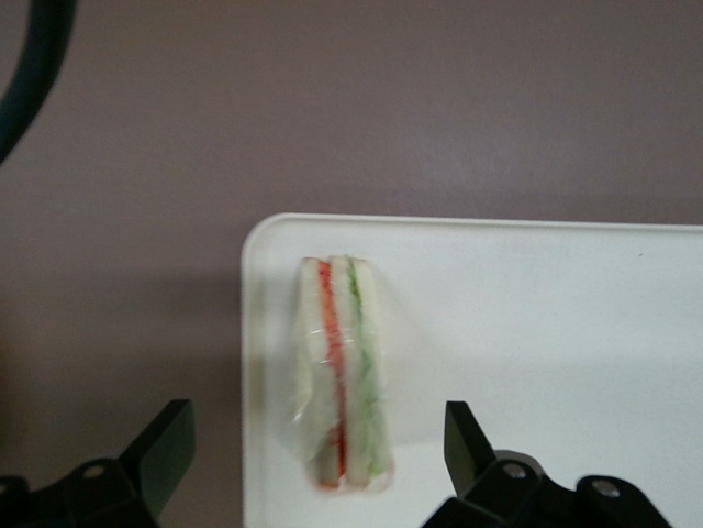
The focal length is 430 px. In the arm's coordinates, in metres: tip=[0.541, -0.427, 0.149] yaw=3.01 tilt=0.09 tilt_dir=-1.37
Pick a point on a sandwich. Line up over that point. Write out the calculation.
Sandwich: at (342, 362)
Spot straight below the gripper: (337, 344)
Error right in the picture ≈ 0.003 m
Error up in the picture ≈ -0.010 m
Picture right, in the arm's axes = (cos(yaw), sin(yaw)) = (cos(3.01), sin(3.01)) = (-0.991, 0.131)
Picture up, in the arm's axes = (-sin(yaw), cos(yaw)) = (-0.131, -0.991)
Move = error right · picture right + error up · picture up = 0.003 · (-0.991, 0.131) + (-0.010) · (-0.131, -0.991) = (-0.002, 0.010) m
Goal = tip + move = (0.541, -0.427) + (-0.002, 0.010) = (0.539, -0.417) m
Length of the move = √((-0.002)² + 0.010²) = 0.010 m
Lined up already (within 0.02 m)? 0.010 < 0.02, so yes
